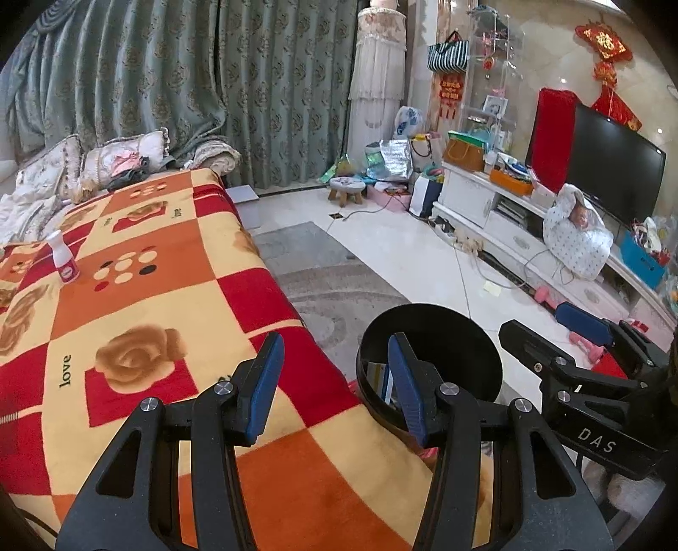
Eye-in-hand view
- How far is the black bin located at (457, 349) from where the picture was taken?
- roughly 37.7cm
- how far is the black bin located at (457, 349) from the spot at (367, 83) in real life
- roughly 219.6cm
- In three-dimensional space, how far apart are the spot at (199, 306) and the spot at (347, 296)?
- roughly 81.6cm
